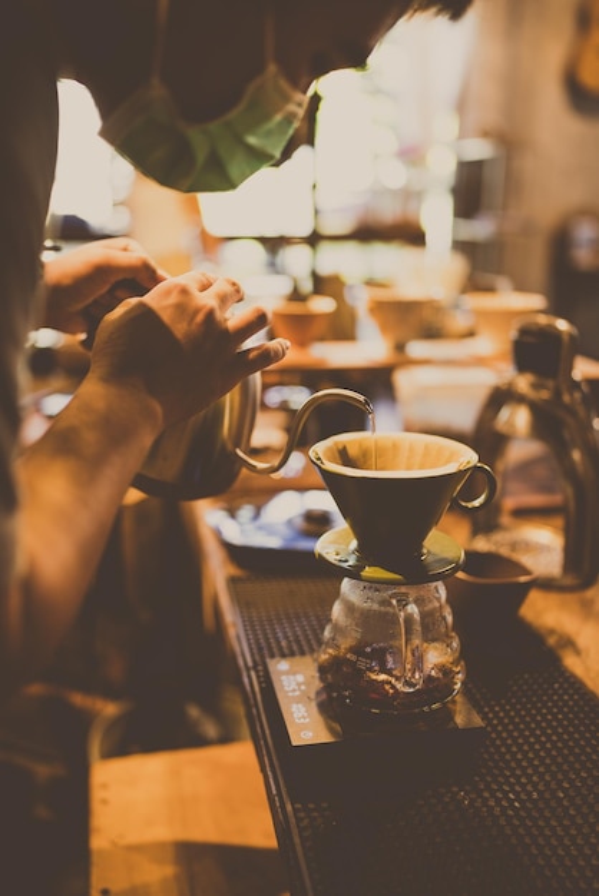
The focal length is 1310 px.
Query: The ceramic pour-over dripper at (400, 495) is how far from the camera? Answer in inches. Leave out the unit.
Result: 33.7
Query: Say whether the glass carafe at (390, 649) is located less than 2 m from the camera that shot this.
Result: Yep.
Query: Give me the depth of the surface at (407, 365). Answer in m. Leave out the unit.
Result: 1.487
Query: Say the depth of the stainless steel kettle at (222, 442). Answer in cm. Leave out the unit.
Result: 99.9
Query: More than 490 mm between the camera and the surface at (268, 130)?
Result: Yep.
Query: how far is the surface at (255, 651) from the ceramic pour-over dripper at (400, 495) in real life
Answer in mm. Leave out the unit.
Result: 246
